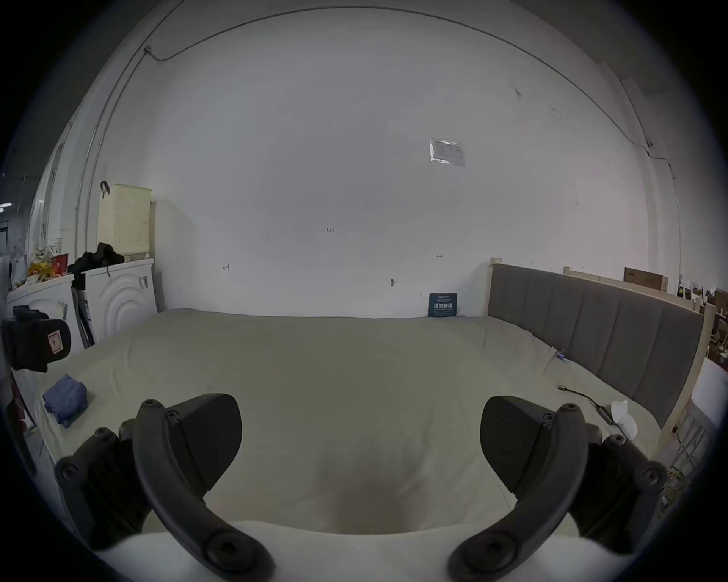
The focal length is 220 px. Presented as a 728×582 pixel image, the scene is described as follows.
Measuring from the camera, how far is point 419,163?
1.052 m

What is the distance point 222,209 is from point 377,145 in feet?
3.199

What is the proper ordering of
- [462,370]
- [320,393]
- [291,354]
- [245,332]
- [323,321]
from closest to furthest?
1. [320,393]
2. [462,370]
3. [291,354]
4. [245,332]
5. [323,321]

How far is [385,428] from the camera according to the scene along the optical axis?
0.387 metres

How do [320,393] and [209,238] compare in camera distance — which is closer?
[320,393]

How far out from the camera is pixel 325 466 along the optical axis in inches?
11.41

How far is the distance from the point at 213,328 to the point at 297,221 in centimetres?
69.7

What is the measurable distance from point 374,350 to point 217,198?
1235mm

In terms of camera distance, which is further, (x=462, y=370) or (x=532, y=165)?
(x=532, y=165)

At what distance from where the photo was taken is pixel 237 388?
464 millimetres

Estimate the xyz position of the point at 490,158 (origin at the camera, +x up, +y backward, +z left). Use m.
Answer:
(0.844, -1.046, -0.802)

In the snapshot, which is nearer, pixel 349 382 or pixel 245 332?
pixel 349 382

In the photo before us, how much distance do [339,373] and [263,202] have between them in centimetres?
99.8

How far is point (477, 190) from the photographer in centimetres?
108.8

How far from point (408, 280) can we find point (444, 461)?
37.73 inches

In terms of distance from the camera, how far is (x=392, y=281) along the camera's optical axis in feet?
3.833

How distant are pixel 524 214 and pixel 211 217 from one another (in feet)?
6.535

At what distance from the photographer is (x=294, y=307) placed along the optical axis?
1.171 metres

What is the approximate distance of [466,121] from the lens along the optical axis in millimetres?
992

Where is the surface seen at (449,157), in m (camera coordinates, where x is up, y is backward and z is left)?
(0.786, -1.047, -0.504)

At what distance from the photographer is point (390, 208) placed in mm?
1097

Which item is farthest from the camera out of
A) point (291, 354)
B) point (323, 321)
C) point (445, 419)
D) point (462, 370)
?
point (323, 321)

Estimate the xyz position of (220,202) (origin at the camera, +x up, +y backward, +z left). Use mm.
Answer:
(532, -1038, 862)
